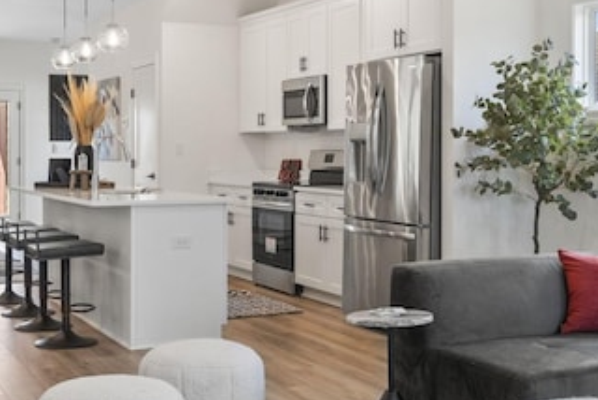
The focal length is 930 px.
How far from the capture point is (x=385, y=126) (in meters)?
5.91

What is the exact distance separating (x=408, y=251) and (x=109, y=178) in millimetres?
5211

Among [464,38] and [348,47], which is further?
[348,47]

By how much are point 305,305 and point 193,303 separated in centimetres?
158

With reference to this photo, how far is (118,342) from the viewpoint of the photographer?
5.40m

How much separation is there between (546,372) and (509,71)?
2.70 meters

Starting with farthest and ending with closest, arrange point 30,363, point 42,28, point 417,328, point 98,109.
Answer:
point 42,28, point 98,109, point 30,363, point 417,328

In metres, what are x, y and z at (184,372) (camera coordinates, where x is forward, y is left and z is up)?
(3.14, 0.39, -0.58)

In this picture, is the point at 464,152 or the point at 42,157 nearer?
the point at 464,152

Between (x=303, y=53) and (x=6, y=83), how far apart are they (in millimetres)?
6164

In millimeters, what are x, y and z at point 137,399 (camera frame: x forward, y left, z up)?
(2674, 466, -573)

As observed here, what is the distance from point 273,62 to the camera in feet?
26.4

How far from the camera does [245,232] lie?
802cm

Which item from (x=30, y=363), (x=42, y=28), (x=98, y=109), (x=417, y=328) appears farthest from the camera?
(x=42, y=28)

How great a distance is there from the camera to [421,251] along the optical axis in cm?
563

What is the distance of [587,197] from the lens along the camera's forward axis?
5434 mm

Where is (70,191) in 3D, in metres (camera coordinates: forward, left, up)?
(6.40, 1.59, 0.06)

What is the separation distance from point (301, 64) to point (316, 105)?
436 mm

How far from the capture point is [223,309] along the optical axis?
5.47 metres

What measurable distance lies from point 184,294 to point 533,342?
239cm

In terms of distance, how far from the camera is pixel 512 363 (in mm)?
3251

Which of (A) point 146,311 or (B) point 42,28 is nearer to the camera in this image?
(A) point 146,311

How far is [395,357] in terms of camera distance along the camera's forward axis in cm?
363
